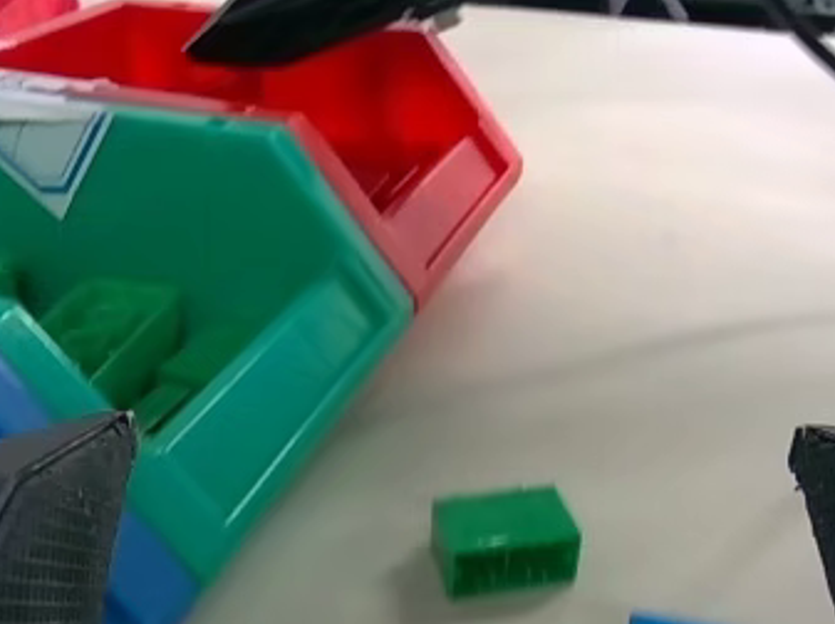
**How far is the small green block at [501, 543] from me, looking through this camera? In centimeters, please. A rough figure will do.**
23

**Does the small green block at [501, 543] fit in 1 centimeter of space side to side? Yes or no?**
No.

